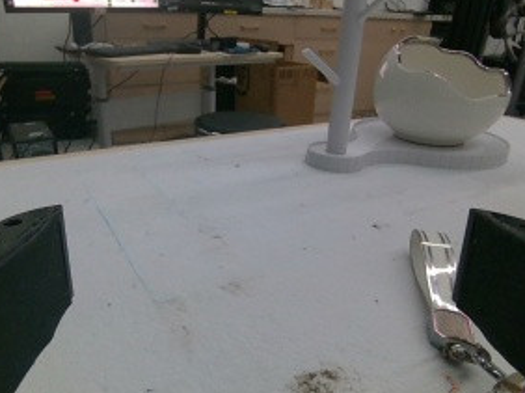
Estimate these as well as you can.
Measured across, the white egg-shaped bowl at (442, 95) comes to 12.6 centimetres.
